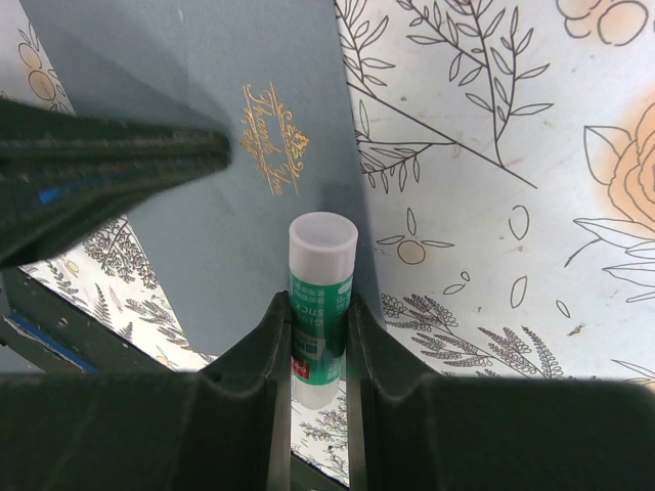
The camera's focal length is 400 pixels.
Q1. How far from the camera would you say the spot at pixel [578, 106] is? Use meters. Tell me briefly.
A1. Depth: 0.091 m.

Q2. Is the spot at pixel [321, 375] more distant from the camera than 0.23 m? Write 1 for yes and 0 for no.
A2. 0

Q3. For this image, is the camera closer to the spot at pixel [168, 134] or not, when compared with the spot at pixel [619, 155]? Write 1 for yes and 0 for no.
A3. 0

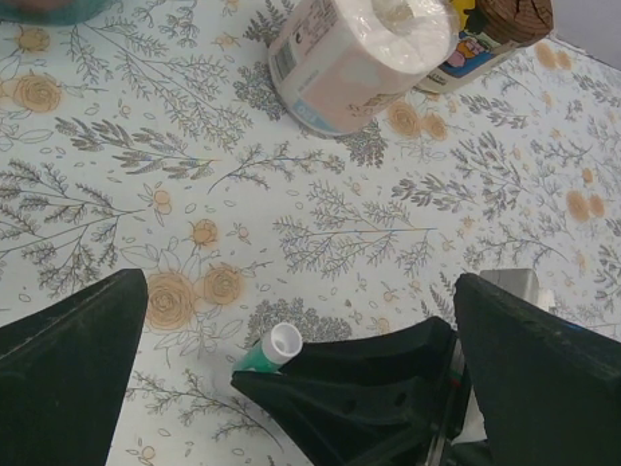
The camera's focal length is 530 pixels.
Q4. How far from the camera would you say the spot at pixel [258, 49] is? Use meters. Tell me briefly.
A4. Depth: 0.439 m.

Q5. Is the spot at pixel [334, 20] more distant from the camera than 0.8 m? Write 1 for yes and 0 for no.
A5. 0

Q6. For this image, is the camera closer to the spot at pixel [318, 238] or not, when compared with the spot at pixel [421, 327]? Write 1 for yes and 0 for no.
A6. 0

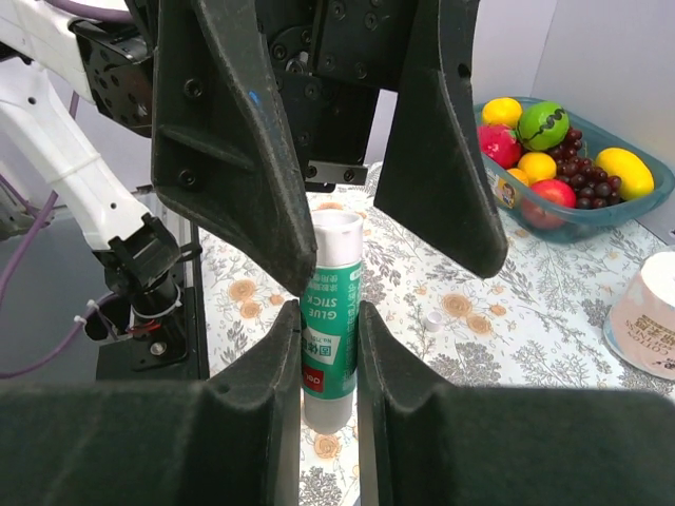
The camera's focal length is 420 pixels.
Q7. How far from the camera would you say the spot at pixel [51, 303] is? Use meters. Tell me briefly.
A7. Depth: 0.597 m.

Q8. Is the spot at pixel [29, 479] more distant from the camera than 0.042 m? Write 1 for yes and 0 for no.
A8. 0

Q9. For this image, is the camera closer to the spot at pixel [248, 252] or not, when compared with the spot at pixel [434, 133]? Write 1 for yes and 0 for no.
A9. 1

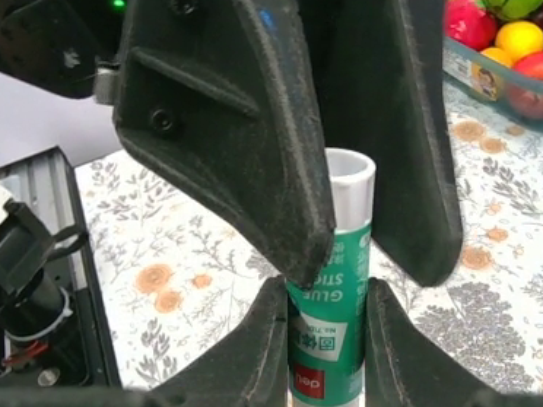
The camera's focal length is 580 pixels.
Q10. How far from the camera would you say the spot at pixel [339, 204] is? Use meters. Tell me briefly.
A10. Depth: 0.114 m.

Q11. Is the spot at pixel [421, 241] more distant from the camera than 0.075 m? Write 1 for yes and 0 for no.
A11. 1

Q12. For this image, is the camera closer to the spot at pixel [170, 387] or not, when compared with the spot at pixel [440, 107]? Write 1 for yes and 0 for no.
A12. 1

